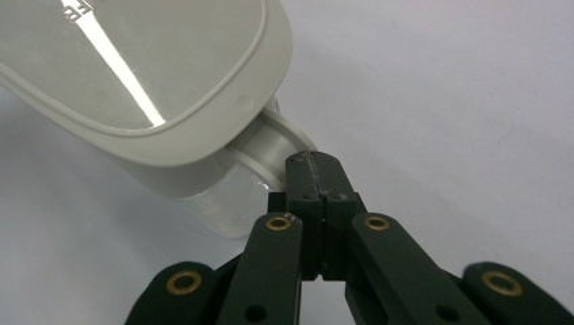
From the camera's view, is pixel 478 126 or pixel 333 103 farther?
pixel 333 103

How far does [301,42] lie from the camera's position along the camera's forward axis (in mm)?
262

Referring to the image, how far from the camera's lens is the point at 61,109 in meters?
0.102

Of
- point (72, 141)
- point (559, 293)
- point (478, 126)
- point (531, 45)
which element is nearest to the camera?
point (559, 293)

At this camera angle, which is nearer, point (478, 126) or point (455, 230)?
point (455, 230)

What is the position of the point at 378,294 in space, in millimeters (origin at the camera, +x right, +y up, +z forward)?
(18, -26, 57)

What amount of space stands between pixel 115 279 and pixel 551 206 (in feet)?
0.840

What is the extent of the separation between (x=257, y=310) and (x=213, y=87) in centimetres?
5.6

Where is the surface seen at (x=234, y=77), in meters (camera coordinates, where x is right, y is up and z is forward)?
(-0.014, 0.023, 0.081)

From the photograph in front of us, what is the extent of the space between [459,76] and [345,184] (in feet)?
0.590

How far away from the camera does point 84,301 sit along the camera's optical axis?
18.0cm

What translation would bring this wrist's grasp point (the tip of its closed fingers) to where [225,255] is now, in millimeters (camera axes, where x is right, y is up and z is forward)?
(-46, -50, 66)

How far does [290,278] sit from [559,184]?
0.186m

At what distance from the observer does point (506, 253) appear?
151 mm

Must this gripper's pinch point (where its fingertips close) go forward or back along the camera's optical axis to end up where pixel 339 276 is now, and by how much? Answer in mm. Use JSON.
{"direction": "back", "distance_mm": 32}

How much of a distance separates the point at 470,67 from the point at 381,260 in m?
0.214

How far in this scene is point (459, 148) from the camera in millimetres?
185

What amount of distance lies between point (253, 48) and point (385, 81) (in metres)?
0.166

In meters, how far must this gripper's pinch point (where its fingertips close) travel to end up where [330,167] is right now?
0.015

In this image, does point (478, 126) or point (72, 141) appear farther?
point (72, 141)

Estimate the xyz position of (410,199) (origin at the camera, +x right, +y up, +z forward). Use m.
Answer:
(0.074, -0.022, 0.174)

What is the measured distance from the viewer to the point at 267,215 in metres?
0.076

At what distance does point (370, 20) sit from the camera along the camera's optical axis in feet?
0.855

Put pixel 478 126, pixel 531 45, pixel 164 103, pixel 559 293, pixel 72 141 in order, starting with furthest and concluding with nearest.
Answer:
pixel 72 141 → pixel 531 45 → pixel 478 126 → pixel 559 293 → pixel 164 103

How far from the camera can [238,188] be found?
0.639 feet

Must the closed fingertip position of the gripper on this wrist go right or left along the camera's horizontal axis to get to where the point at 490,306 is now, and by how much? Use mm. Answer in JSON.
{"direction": "right", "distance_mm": 27}

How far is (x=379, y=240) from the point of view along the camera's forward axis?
6.6cm
